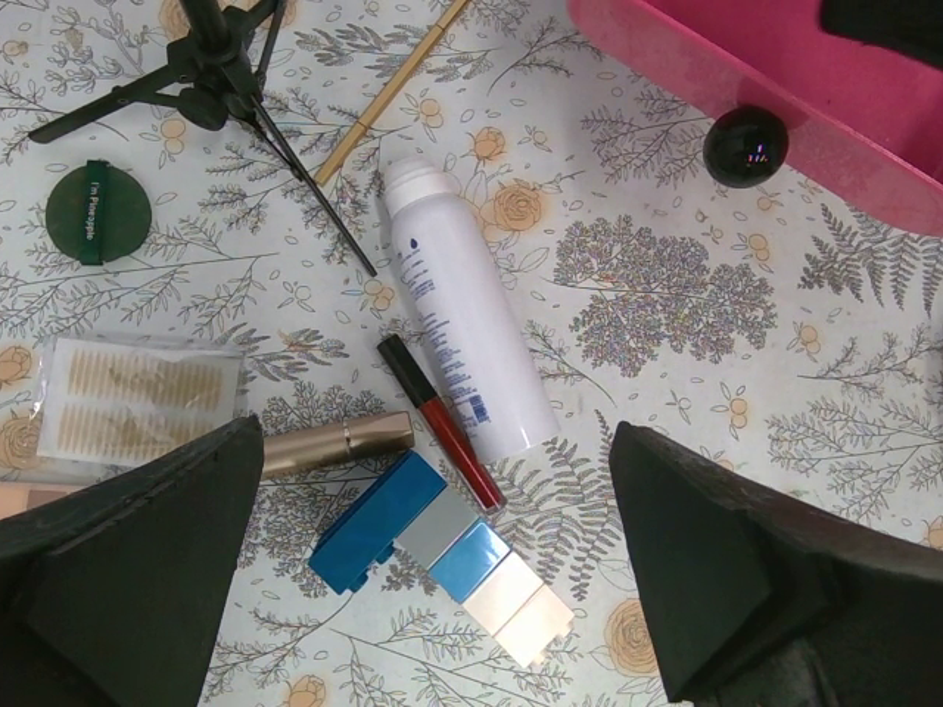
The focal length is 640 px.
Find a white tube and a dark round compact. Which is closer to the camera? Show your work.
White tube: pixel (450, 273), depth ~ 30.0 cm
Dark round compact: pixel (749, 140), depth ~ 23.8 cm
Compare the depths: 23.8 < 30.0
Answer: dark round compact
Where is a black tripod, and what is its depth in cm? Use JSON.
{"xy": [207, 58], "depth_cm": 26.8}
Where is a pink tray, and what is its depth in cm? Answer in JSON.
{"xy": [909, 140], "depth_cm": 25.9}
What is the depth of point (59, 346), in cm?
31.6
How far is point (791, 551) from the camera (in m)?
0.076
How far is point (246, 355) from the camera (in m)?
0.327
